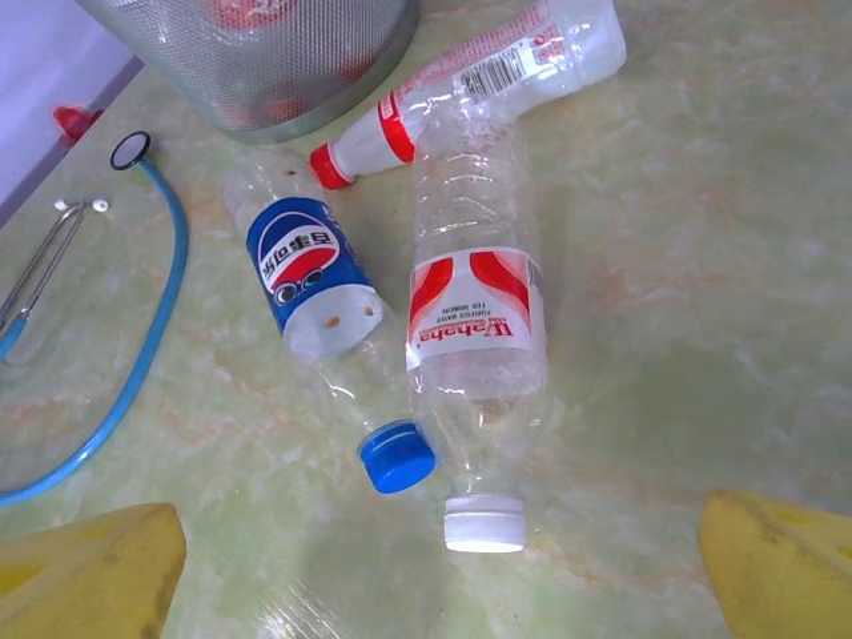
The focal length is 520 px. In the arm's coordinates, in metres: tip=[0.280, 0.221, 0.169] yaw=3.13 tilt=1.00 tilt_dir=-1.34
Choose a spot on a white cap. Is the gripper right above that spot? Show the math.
White cap: pixel (481, 522)
Spot straight below the gripper: (566, 574)
Gap right in the image ≈ -0.023 m
Gap up in the image ≈ 0.017 m
Image right, in the arm's axes = (cos(yaw), sin(yaw)) = (cos(3.13), sin(3.13)) = (-1.000, 0.012)
Image up, in the arm's axes = (-sin(yaw), cos(yaw)) = (-0.012, -1.000)
Move = gap right × image right + gap up × image up = -0.023 × (-1.000, 0.012) + 0.017 × (-0.012, -1.000) = (0.023, -0.017) m
Goal = tip + move = (0.280, 0.221) + (0.023, -0.017) = (0.303, 0.204) m
Length of the move = √(0.023² + (-0.017)²) = 0.029 m
Lined up (within 0.02 m)? 0.029 ≥ 0.02, so no
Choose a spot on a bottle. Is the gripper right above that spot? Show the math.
Bottle: pixel (341, 333)
Spot straight below the gripper: (566, 574)
Gap right in the image ≈ -0.079 m
Gap up in the image ≈ 0.101 m
Image right, in the arm's axes = (cos(yaw), sin(yaw)) = (cos(3.13), sin(3.13)) = (-1.000, 0.012)
Image up, in the arm's axes = (-sin(yaw), cos(yaw)) = (-0.012, -1.000)
Move = gap right × image right + gap up × image up = -0.079 × (-1.000, 0.012) + 0.101 × (-0.012, -1.000) = (0.078, -0.102) m
Goal = tip + move = (0.280, 0.221) + (0.078, -0.102) = (0.358, 0.119) m
Length of the move = √(0.078² + (-0.102)²) = 0.128 m
Lined up (within 0.02 m)? 0.128 ≥ 0.02, so no
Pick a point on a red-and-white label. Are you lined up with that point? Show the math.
Red-and-white label: pixel (474, 298)
Spot straight below the gripper: (566, 574)
Gap right in the image ≈ -0.014 m
Gap up in the image ≈ 0.102 m
Image right, in the arm's axes = (cos(yaw), sin(yaw)) = (cos(3.13), sin(3.13)) = (-1.000, 0.012)
Image up, in the arm's axes = (-sin(yaw), cos(yaw)) = (-0.012, -1.000)
Move = gap right × image right + gap up × image up = -0.014 × (-1.000, 0.012) + 0.102 × (-0.012, -1.000) = (0.013, -0.102) m
Goal = tip + move = (0.280, 0.221) + (0.013, -0.102) = (0.293, 0.119) m
Length of the move = √(0.013² + (-0.102)²) = 0.103 m
Lined up (within 0.02 m)? 0.103 ≥ 0.02, so no
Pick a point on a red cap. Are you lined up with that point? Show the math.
Red cap: pixel (324, 167)
Spot straight below the gripper: (566, 574)
Gap right in the image ≈ -0.120 m
Gap up in the image ≈ 0.251 m
Image right, in the arm's axes = (cos(yaw), sin(yaw)) = (cos(3.13), sin(3.13)) = (-1.000, 0.012)
Image up, in the arm's axes = (-sin(yaw), cos(yaw)) = (-0.012, -1.000)
Move = gap right × image right + gap up × image up = -0.120 × (-1.000, 0.012) + 0.251 × (-0.012, -1.000) = (0.117, -0.252) m
Goal = tip + move = (0.280, 0.221) + (0.117, -0.252) = (0.397, -0.031) m
Length of the move = √(0.117² + (-0.252)²) = 0.278 m
Lined up (within 0.02 m)? 0.278 ≥ 0.02, so no
